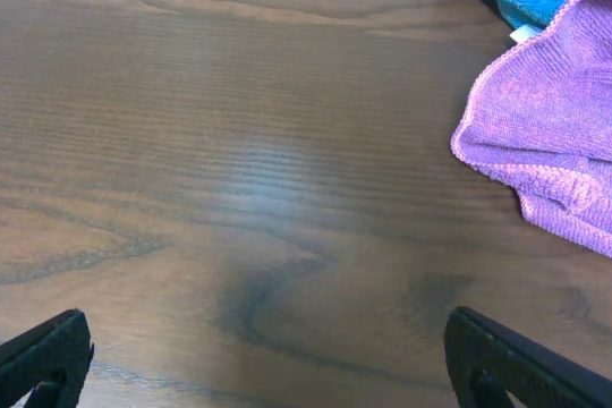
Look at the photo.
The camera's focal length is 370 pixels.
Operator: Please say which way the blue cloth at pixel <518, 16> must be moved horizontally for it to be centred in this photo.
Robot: left
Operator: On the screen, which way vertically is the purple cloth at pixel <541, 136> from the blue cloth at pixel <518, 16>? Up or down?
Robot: down
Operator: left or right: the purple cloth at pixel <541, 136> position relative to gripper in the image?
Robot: right
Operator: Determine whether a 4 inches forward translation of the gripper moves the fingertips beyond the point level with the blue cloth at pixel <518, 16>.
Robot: no
